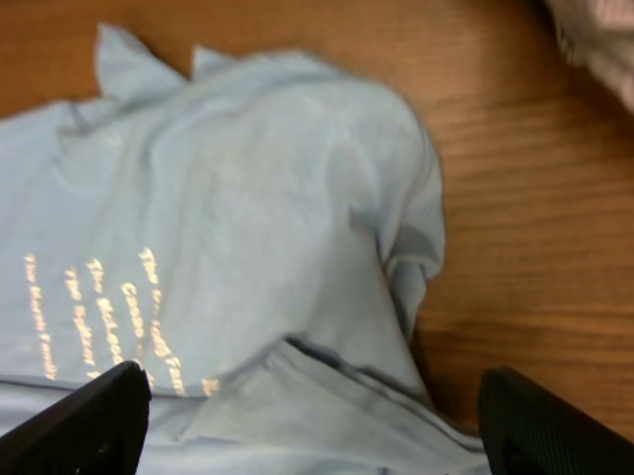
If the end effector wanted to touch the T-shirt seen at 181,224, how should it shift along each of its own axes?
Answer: Left by 0.083 metres / down by 0.048 metres / forward by 0.184 metres
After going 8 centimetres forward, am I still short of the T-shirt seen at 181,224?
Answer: Yes
